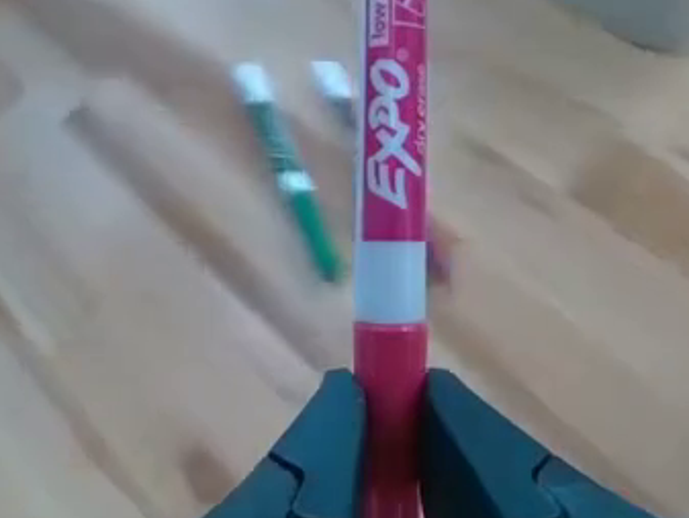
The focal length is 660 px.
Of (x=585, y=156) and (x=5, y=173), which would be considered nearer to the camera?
(x=585, y=156)

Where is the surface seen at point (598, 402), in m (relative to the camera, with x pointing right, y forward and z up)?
(0.099, 0.259, -0.056)

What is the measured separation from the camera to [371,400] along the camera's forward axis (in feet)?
0.32

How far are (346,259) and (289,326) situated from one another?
0.133 feet

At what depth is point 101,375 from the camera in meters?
0.31

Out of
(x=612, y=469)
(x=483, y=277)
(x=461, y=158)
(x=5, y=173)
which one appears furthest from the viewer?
(x=5, y=173)

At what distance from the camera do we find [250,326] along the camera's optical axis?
0.31 m

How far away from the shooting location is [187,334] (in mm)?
312

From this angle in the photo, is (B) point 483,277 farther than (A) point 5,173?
No

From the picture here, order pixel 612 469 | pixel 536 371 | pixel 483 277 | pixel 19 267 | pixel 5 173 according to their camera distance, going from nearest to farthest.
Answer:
pixel 612 469, pixel 536 371, pixel 483 277, pixel 19 267, pixel 5 173

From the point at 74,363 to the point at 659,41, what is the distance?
314mm

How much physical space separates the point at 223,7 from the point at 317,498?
375mm

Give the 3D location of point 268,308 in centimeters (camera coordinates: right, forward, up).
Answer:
(-3.5, 30.8, -2.3)

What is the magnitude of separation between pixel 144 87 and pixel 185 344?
0.16 m

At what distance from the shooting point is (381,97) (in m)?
0.10

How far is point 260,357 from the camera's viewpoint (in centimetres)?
29.9

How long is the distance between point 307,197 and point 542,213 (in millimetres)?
110

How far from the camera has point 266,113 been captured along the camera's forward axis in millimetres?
352

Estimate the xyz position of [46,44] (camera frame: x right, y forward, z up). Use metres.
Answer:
(-0.187, 0.416, 0.134)

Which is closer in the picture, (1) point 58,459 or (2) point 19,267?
(1) point 58,459

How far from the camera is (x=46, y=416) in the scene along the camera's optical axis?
12.30 inches

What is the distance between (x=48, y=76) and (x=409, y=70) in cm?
37.3

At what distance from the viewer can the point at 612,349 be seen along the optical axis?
265mm
